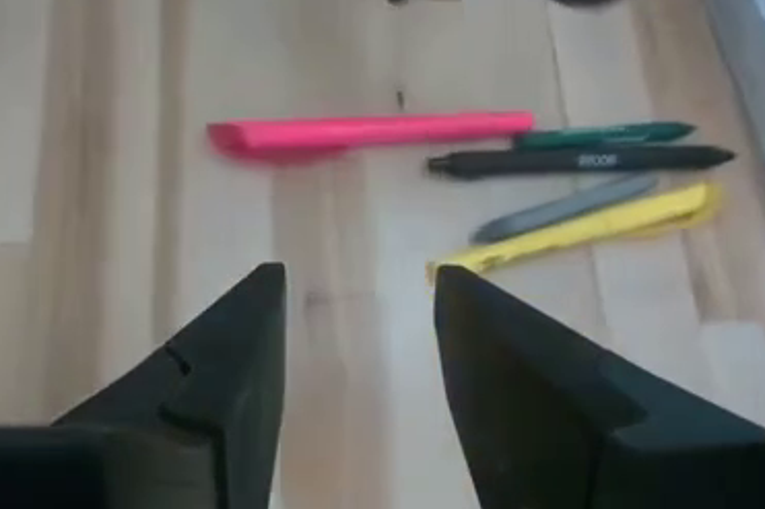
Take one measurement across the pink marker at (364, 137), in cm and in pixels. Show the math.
True size ~ 12.9 cm
Edge pixels: (213, 142), (520, 132)
Size in pixels = sqrt((520 - 213)**2 + (142 - 132)**2) = 307 px
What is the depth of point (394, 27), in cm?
29.5
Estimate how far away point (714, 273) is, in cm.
28.3
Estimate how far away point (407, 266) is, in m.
0.260
